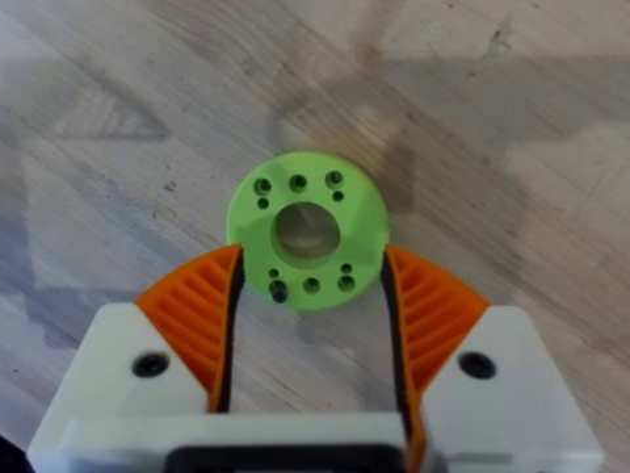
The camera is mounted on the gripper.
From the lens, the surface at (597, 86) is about 9.4 inches away.
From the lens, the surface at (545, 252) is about 10.4 inches away.
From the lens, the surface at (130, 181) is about 11.1 inches away.
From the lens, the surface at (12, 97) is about 11.0 inches away.
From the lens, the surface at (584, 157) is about 9.7 inches away.
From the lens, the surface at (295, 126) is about 10.3 inches away.
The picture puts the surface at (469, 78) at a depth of 9.6 inches.
